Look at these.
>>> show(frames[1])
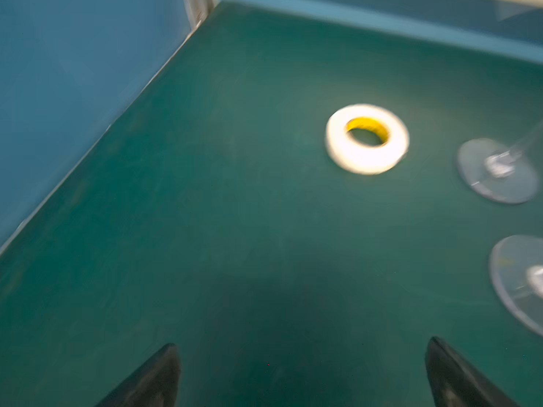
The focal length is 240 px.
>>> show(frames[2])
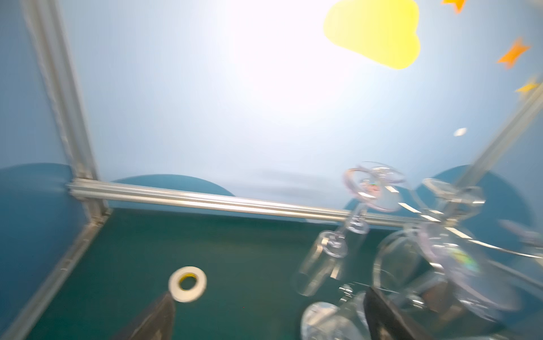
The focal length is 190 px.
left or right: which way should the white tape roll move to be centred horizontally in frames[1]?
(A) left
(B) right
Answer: A
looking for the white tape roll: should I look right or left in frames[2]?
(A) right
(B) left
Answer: B
